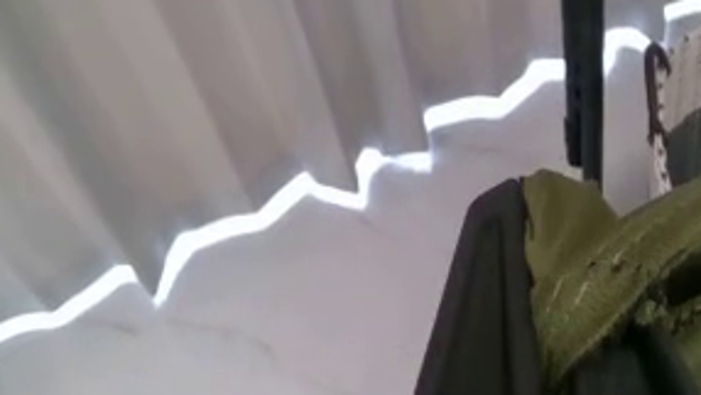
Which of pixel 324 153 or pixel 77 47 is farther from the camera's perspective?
pixel 324 153

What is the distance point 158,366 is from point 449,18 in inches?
32.86

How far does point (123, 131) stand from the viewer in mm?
1405

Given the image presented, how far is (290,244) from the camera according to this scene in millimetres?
1555

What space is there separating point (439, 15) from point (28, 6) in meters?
0.703

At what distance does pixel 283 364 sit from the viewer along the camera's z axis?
1.361 metres

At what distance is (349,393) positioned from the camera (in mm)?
1290

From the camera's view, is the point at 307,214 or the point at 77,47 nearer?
the point at 77,47

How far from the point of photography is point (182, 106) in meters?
1.416

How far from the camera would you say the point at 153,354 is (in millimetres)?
1439

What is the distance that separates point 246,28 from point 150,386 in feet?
2.056

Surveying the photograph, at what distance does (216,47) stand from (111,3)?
7.22 inches

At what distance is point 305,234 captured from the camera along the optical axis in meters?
1.563

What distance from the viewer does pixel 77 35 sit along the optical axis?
4.173ft

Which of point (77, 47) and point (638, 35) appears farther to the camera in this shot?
point (638, 35)

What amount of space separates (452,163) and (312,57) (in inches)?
15.18

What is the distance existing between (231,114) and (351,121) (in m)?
0.231

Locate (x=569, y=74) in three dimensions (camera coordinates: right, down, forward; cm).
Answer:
(23.6, -13.0, 82.1)

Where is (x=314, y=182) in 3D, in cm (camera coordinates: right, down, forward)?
(-5.9, -2.8, 162.1)

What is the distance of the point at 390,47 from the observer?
1463 mm

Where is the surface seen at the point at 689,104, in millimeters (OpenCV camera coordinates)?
(488, -134, 1078)
